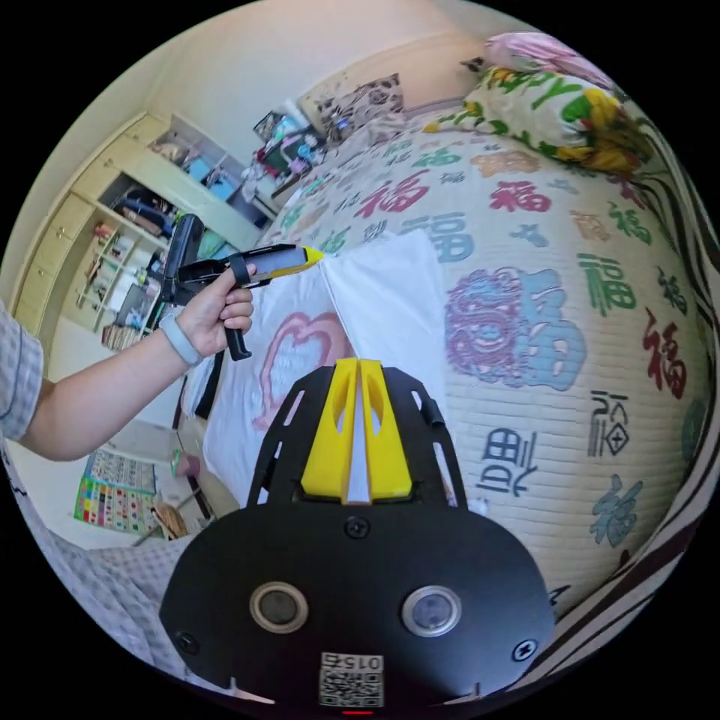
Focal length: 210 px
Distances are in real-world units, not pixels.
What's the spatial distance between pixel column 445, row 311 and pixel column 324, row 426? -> Around 23.7 cm, point to point.
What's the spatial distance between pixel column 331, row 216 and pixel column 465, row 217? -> Around 42.4 cm, point to point.
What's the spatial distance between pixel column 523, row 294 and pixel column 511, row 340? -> Around 6.8 cm, point to point.
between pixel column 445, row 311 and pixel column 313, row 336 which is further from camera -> Pixel column 313, row 336 is further.
